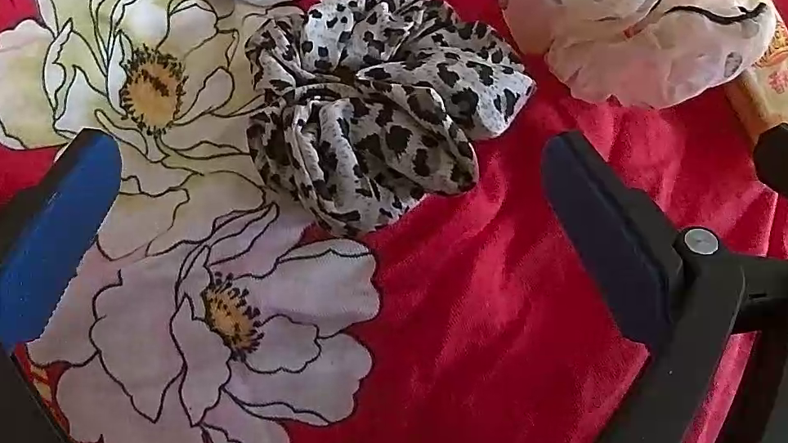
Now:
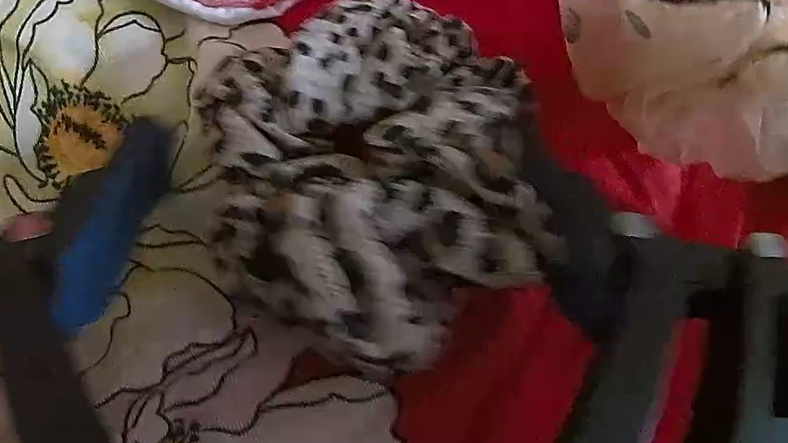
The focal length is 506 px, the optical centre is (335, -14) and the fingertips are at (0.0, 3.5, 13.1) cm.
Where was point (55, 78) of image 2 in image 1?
[138, 42]
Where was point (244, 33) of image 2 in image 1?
[275, 11]
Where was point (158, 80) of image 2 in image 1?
[213, 44]
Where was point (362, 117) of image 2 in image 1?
[355, 62]
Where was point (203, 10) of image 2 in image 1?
out of view
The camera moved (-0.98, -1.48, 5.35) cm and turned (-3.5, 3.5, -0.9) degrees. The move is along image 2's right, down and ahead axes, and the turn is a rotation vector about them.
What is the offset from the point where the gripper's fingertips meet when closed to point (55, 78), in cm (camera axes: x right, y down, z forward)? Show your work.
In image 1: (138, 42)
Lens distortion: too large to triangulate
Depth ≈ 11.1 cm
Right of the camera ≈ -7.0 cm
Down from the camera ≈ 2.3 cm
From the fingertips = (right, down, depth) - fingertips = (-7.0, 2.3, 11.1) - (0.0, 3.5, 13.1) = (-7.0, -1.2, -2.0) cm
Between the fingers? no
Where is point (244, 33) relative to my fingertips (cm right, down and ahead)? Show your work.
In image 1: (275, 11)
Lens distortion: small
Corrected for the turn = (275, 11) rotated by (3.5, -3.5, 0.9) degrees = (243, -21)
Shift in y = -21 - 33 = -54 px
Pixels from centre = -21 - (-14) = -7 px
Depth = (focal length × move down - pixels from centre × move ahead) / shift = (506 × (-1.48) - (-7) × 5.35) / (-54) = (-748.88 - (-37.45)) / (-54) = -711.43 / (-54) = 13.2 cm
Right of the camera = (x - centre x) × depth / focal length = (244 - 335) × 13.2 / 506 = -2.4 cm
Down from the camera = (y - centre y) × depth / focal length = (33 - (-14)) × 13.2 / 506 = 1.2 cm
From the fingertips = (right, down, depth) - fingertips = (-2.4, 1.2, 13.2) - (0.0, 3.5, 13.1) = (-2.4, -2.3, 0.1) cm
Between the fingers? no
